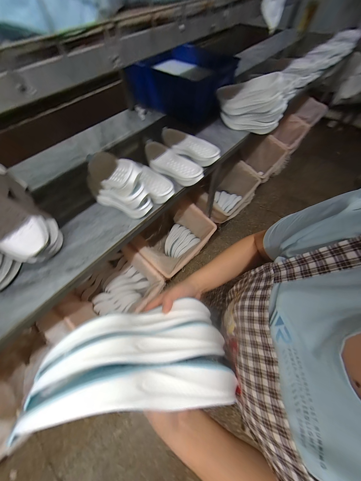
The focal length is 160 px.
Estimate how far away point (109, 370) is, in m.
0.213
